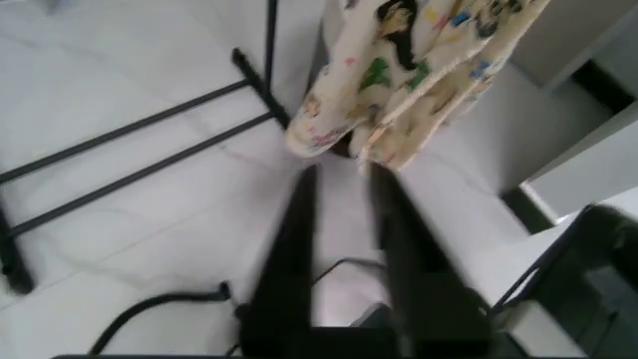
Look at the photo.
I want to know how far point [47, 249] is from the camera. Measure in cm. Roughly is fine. 71 cm
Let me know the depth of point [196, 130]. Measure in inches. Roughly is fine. 36 in
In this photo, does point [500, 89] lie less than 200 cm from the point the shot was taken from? yes
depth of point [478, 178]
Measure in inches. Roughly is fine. 41 in
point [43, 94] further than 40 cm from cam yes
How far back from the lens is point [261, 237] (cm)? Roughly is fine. 82 cm
